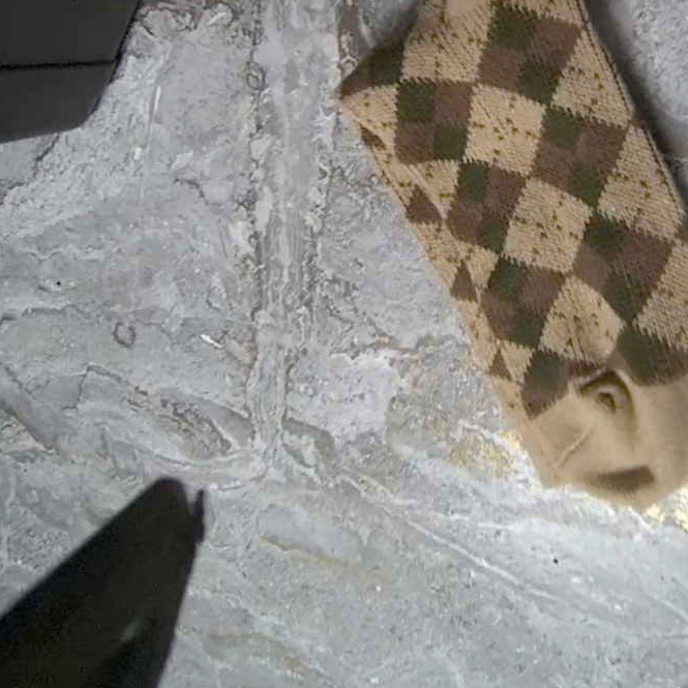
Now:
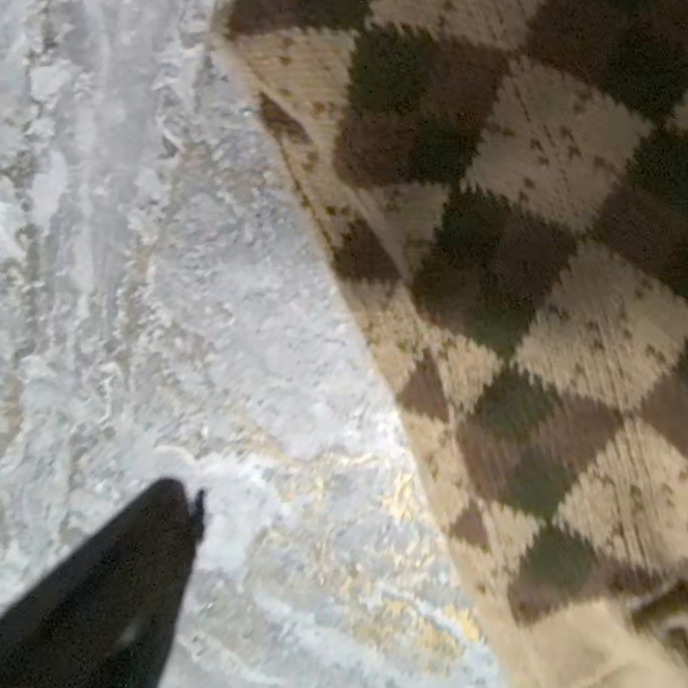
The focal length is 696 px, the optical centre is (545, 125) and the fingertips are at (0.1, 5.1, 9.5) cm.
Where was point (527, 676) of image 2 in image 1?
[541, 454]
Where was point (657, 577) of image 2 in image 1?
[593, 366]
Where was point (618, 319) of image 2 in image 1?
[552, 220]
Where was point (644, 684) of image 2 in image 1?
[599, 438]
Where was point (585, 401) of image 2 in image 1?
[542, 270]
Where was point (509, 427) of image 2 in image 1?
[506, 292]
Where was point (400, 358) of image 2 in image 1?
[448, 266]
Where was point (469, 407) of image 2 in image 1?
[484, 285]
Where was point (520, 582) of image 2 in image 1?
[527, 389]
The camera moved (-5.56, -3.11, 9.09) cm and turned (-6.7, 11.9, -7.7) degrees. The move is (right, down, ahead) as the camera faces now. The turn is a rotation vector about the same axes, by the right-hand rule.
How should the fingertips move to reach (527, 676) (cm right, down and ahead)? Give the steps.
In image 1: (541, 454)
Lens distortion: small
With the camera's turn undone = (541, 454) rotated by (6.7, -11.9, 7.7) degrees = (360, 354)
Shift in y = 354 - 676 = -322 px
Pixels from centre = 354 - 125 = 229 px
Depth = (focal length × move down - pixels from centre × move ahead) / shift = (696 × (-3.11) - 229 × 9.09) / (-322) = (-2164.56 - 2081.61) / (-322) = -4246.17 / (-322) = 13.2 cm
Right of the camera ≈ -0.3 cm
Down from the camera ≈ 9.8 cm
From the fingertips = (right, down, depth) - fingertips = (-0.3, 9.8, 13.2) - (0.1, 5.1, 9.5) = (-0.4, 4.7, 3.7) cm
Between the fingers? no
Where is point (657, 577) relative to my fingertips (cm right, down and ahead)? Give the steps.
In image 1: (593, 366)
Lens distortion: small
With the camera's turn undone = (593, 366) rotated by (6.7, -11.9, 7.7) degrees = (422, 275)
Shift in y = 275 - 577 = -302 px
Pixels from centre = 275 - 125 = 150 px
Depth = (focal length × move down - pixels from centre × move ahead) / shift = (696 × (-3.11) - 150 × 9.09) / (-302) = (-2164.56 - 1363.5) / (-302) = -3528.06 / (-302) = 11.7 cm
Right of the camera ≈ 1.9 cm
Down from the camera ≈ 7.1 cm
From the fingertips = (right, down, depth) - fingertips = (1.9, 7.1, 11.7) - (0.1, 5.1, 9.5) = (1.8, 2.0, 2.2) cm
Between the fingers? no
